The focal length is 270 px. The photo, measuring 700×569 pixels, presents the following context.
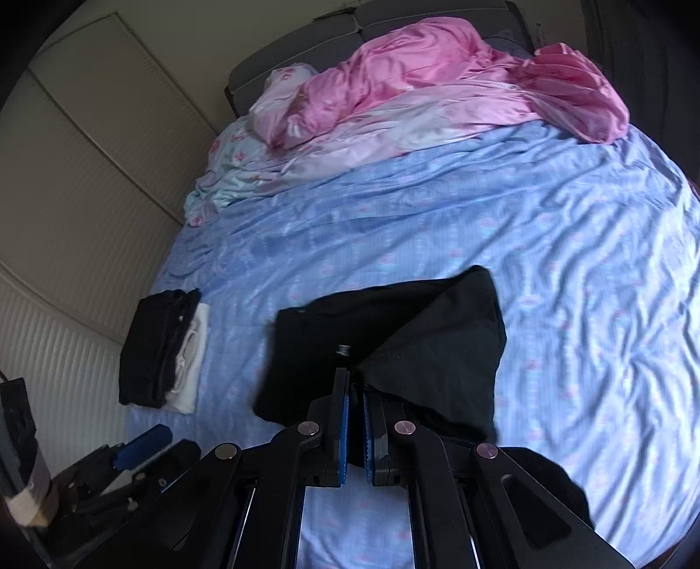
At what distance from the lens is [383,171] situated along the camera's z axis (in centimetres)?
47.9

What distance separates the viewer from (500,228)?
35.4cm

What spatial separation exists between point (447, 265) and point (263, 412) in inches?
13.45

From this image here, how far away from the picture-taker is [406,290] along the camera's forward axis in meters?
0.351

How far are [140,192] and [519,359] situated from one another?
6.180 feet

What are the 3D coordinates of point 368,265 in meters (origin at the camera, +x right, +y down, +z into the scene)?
(0.022, -0.055, 0.412)

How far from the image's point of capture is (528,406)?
0.252 m

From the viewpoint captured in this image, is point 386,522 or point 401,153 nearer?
point 386,522

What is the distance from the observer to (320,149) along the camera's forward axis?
0.533 m

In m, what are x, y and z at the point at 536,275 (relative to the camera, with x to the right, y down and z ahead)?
(0.252, -0.034, 0.311)

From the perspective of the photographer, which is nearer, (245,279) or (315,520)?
(315,520)

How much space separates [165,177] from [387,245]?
5.721ft

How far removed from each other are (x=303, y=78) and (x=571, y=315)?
3.557ft

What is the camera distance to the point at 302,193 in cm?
55.2

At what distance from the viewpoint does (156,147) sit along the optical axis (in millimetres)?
1213

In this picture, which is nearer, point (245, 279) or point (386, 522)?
point (386, 522)

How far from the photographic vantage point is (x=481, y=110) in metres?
0.407

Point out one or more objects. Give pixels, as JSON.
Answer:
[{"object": "black pants", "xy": [429, 350]}]
